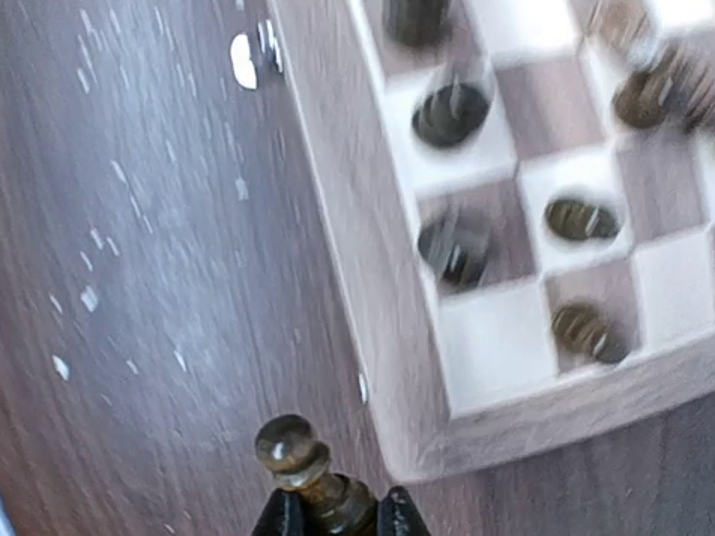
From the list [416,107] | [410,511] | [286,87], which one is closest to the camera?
[410,511]

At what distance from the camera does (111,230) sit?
0.546 ft

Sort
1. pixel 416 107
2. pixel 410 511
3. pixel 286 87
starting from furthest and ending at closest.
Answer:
pixel 286 87
pixel 416 107
pixel 410 511

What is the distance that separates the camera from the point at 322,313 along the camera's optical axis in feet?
0.547

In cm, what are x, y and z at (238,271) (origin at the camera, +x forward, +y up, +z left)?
(16.6, -0.1, 3.9)

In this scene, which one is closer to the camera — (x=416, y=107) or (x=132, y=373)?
(x=416, y=107)

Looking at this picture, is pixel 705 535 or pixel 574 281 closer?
pixel 574 281

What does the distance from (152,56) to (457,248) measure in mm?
129

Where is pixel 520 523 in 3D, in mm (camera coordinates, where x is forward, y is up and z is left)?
(174, -98, -63)

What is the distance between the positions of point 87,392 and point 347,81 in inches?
5.81

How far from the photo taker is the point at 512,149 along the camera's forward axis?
5.26 inches

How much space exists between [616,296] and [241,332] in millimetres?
120

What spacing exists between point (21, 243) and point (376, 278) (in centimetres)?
13.9

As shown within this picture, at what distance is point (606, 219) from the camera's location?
0.414ft

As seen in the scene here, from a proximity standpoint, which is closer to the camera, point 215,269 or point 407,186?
point 407,186

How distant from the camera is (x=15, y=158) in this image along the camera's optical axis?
16.5 cm

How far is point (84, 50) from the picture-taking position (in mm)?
159

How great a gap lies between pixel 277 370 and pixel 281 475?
91 mm

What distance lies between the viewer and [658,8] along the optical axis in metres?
0.125

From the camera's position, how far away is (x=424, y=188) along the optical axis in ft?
0.447

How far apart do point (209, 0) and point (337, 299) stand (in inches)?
4.43

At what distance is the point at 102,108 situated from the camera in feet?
0.529

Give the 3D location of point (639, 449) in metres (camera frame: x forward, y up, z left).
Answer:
(0.168, -0.071, -0.108)
